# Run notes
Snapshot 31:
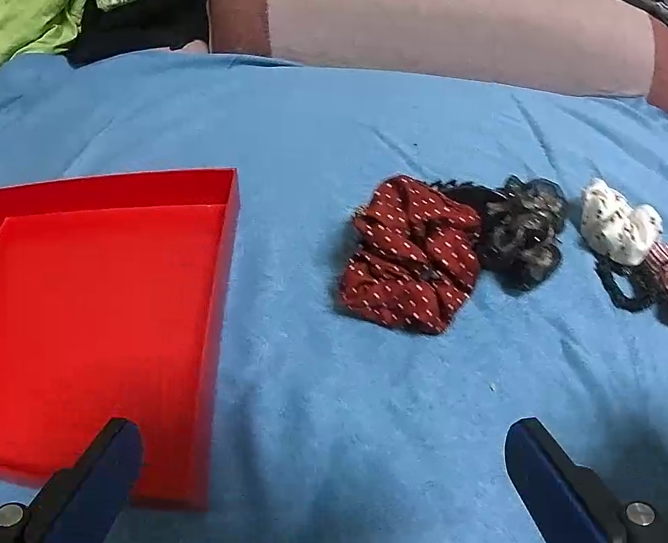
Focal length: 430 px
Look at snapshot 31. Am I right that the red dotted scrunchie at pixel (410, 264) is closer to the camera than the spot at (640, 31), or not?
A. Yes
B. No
A.
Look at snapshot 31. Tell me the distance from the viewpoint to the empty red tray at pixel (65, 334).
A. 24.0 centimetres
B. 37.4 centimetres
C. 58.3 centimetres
A.
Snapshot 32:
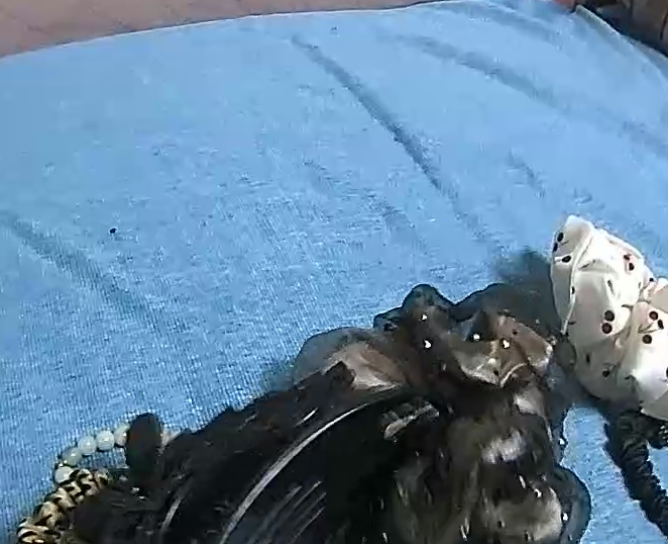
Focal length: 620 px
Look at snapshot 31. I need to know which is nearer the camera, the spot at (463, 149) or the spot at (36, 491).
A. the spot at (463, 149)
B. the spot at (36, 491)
B.
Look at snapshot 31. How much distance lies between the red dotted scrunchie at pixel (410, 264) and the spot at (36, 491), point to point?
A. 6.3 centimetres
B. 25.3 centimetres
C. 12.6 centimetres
B.
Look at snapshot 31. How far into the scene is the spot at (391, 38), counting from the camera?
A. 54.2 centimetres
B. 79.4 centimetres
A.
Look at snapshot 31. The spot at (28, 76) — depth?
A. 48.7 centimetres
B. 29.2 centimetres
A.
